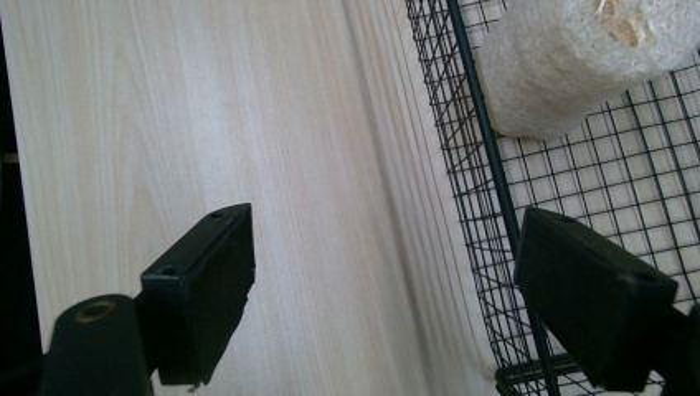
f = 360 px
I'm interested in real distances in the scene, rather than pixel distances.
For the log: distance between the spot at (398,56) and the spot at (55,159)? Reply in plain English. In the real scene, the spot at (398,56) and the spot at (55,159) are separated by 8.3 inches, point to point.
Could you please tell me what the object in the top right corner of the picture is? A pale loofah
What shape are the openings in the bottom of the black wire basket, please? Small four-sided grid openings
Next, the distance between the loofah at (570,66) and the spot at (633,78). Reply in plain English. The direct distance between the loofah at (570,66) and the spot at (633,78) works out to 0.8 inches.
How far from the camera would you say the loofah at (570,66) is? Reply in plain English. The loofah at (570,66) sits 4.9 inches from the camera.
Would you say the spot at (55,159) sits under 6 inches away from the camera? No
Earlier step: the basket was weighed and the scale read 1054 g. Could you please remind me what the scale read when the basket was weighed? 1054 g
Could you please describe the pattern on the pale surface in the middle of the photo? It has a light wood-grain pattern with fine streaks running along it.
